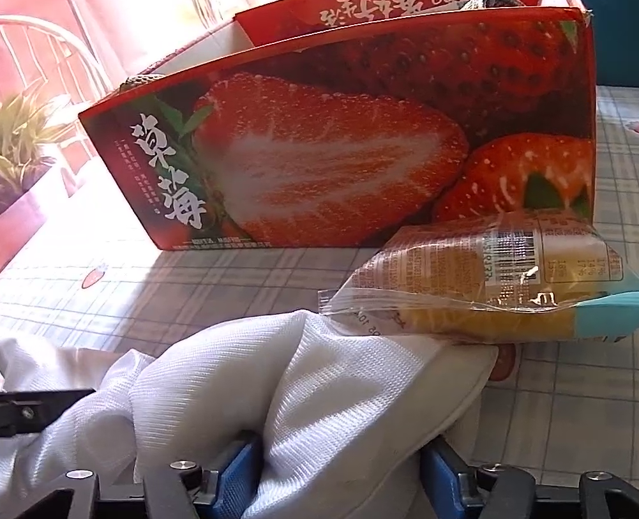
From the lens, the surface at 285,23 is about 17 inches away.
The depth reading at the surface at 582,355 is 7 inches.
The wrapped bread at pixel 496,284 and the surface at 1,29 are 26 inches apart.
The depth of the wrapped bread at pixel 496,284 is 5 inches.
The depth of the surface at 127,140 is 11 inches.
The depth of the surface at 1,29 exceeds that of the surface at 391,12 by 4 inches.
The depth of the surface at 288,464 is 4 inches.
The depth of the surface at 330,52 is 8 inches.
